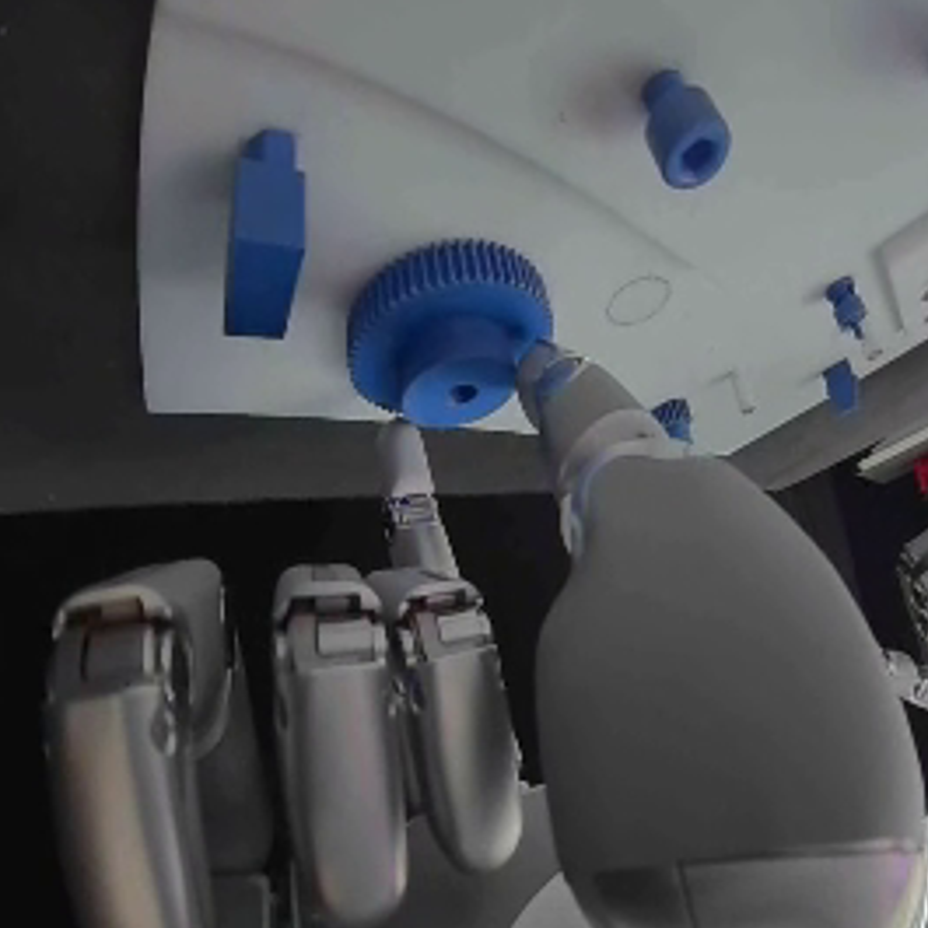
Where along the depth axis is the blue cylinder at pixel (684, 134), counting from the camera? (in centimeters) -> 6 cm
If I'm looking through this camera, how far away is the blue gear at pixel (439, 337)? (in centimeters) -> 12 cm
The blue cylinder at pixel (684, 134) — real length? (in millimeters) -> 18 mm
